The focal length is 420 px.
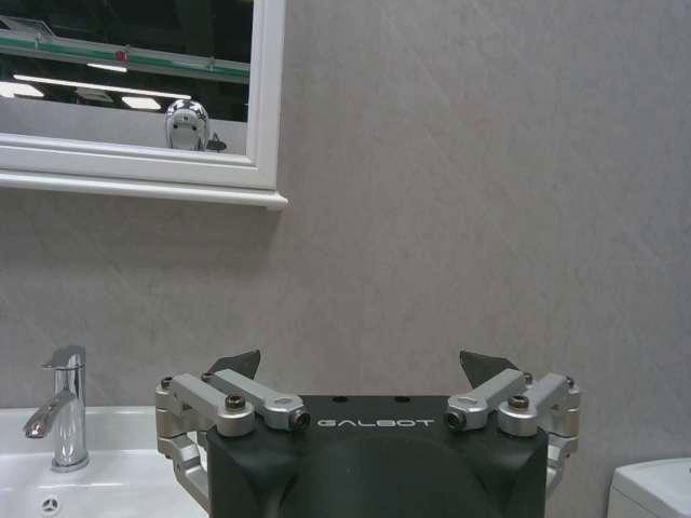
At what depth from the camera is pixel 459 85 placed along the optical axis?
77.0 centimetres

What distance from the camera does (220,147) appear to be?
658 mm

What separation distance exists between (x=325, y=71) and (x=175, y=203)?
1.132ft

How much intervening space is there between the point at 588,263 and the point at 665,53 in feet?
1.510

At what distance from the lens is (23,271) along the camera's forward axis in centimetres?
67.3

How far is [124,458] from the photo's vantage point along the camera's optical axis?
68.7cm

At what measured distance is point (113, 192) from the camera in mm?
604

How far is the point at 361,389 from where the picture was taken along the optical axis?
80.0 cm

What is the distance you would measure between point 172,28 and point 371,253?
1.594 feet

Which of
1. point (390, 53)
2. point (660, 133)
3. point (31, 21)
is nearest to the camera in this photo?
point (31, 21)

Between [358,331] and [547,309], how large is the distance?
410 mm

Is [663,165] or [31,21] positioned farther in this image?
[663,165]

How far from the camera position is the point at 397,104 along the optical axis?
2.471 feet

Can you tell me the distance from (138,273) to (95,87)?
0.968 feet

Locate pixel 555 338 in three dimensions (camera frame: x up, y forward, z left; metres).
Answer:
(-0.161, 0.882, -0.466)

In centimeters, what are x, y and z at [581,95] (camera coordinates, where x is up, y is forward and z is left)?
(33.2, 81.6, -48.5)

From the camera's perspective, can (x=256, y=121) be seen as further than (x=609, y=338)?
No

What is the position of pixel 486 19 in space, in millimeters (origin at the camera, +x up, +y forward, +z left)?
(454, 769, -279)

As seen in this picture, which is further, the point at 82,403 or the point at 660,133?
the point at 660,133

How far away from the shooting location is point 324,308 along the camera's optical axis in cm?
77.1

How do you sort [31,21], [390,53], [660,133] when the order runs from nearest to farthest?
[31,21], [390,53], [660,133]

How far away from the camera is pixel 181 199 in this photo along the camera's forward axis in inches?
24.51

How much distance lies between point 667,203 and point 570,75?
364mm
